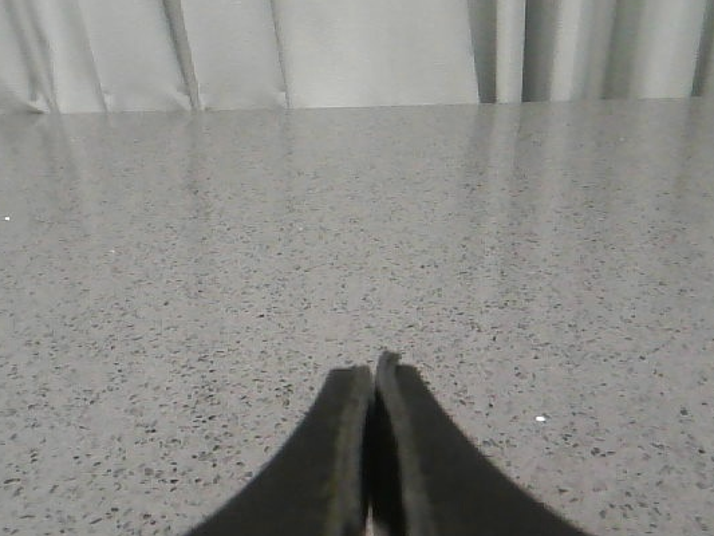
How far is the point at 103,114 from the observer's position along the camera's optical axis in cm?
67.0

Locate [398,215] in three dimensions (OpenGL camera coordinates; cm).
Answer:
(2.6, 3.3, -40.3)

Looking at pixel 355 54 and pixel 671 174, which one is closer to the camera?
pixel 671 174

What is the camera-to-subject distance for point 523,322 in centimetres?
28.7

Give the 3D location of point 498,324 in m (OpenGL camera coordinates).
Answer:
(0.062, -0.025, -0.285)

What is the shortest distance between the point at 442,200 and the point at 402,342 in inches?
6.70

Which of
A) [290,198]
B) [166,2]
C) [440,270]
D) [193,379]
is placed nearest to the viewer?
[193,379]

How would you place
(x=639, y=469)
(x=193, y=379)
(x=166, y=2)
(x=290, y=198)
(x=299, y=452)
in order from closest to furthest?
(x=299, y=452) → (x=639, y=469) → (x=193, y=379) → (x=290, y=198) → (x=166, y=2)

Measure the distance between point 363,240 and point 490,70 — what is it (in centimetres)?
37.7

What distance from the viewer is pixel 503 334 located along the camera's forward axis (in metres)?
0.279

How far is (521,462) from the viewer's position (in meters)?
0.211

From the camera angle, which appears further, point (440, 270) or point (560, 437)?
point (440, 270)

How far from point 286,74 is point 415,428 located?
618 mm

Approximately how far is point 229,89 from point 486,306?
451mm

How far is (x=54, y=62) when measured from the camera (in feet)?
2.164

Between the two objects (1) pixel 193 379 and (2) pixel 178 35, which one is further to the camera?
(2) pixel 178 35

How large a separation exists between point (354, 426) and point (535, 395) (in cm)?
16.0

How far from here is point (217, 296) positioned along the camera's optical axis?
0.317m

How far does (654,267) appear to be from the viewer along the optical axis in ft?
1.079

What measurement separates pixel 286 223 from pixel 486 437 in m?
0.214

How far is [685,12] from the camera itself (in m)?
0.634

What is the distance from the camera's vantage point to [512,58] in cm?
65.7

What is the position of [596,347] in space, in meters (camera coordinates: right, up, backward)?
(0.098, -0.032, -0.267)
